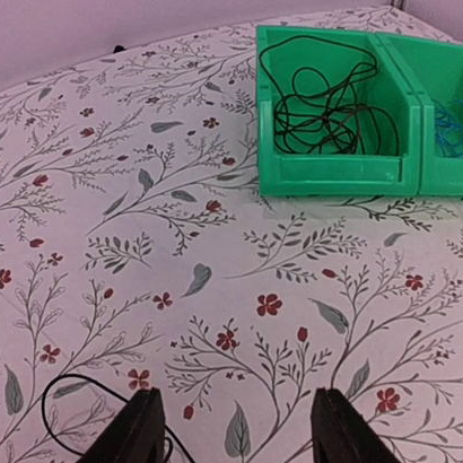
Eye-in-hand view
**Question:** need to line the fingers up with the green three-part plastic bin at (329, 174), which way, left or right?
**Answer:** right

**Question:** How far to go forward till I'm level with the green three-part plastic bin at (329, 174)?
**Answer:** 0.191m

